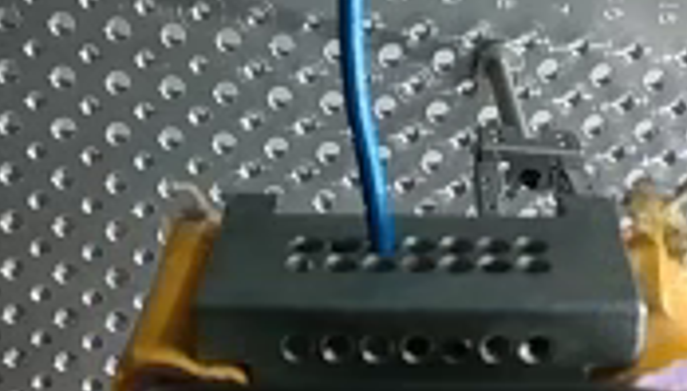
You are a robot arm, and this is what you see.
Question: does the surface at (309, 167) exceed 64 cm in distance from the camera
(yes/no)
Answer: no

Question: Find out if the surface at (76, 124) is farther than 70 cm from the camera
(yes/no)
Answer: no

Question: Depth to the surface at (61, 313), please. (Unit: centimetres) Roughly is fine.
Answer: 51

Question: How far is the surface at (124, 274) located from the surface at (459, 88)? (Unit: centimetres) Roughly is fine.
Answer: 16

